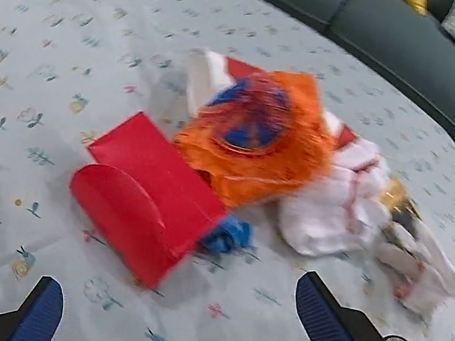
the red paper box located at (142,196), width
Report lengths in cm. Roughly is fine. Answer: Roughly 9 cm.
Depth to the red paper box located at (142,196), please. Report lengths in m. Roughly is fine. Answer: It's 0.20 m away.
